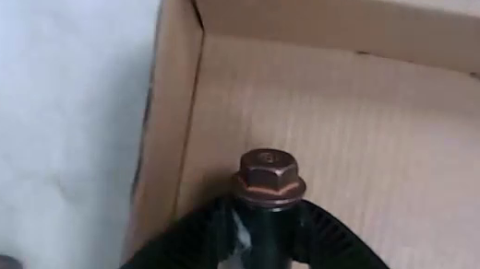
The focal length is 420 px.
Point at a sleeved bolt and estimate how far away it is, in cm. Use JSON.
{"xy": [269, 180], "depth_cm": 11.6}
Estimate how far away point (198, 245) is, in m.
0.10
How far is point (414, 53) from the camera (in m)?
0.13
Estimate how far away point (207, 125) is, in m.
0.14
